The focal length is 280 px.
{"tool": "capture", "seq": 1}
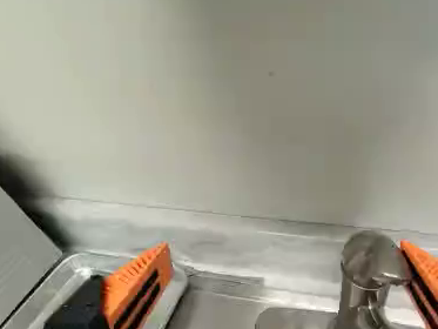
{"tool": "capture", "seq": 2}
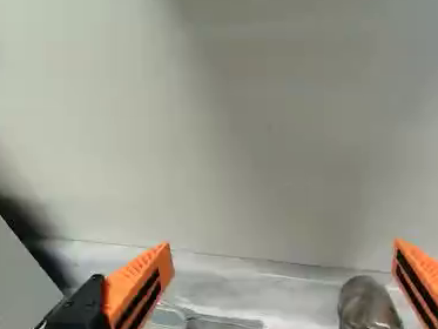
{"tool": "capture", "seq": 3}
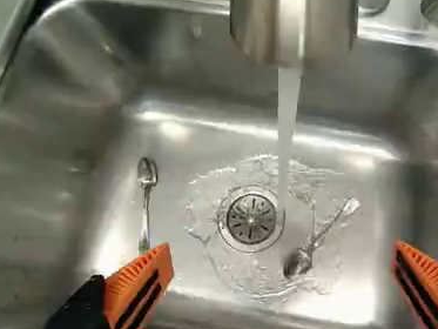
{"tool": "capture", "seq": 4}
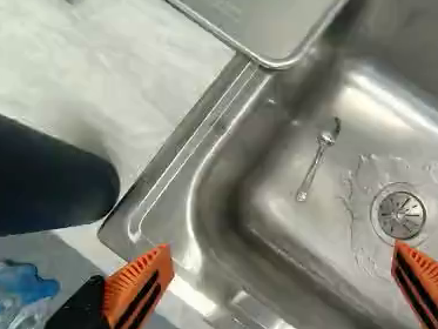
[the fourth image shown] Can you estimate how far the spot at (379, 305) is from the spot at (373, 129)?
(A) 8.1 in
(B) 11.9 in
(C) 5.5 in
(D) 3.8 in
B
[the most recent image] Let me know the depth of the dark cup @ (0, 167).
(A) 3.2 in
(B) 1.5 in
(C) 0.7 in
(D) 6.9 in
D
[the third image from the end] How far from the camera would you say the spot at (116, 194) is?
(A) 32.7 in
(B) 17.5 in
B
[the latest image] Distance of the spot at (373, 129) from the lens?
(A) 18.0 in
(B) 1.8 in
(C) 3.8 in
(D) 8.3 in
A
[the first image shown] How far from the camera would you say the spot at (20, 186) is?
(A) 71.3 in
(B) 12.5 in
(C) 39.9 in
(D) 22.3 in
D
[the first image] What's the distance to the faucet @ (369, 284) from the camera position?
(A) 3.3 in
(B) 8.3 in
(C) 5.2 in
B
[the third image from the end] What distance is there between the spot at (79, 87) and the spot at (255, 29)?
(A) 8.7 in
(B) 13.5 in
A
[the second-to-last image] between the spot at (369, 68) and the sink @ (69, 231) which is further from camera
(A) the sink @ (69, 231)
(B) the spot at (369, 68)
A
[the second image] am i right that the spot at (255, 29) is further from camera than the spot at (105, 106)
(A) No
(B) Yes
A
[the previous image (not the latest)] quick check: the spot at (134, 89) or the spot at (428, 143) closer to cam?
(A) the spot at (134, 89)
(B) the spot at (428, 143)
B
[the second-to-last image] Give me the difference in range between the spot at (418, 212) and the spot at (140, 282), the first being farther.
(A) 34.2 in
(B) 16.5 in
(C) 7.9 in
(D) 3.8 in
C
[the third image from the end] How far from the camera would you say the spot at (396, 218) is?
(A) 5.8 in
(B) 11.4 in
B
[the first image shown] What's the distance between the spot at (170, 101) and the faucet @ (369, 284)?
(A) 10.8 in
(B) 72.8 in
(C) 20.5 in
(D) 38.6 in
A
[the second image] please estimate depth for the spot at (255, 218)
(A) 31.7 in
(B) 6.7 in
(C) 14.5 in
C
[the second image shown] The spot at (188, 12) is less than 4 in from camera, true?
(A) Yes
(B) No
B
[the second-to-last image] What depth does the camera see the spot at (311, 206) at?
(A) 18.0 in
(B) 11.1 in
A
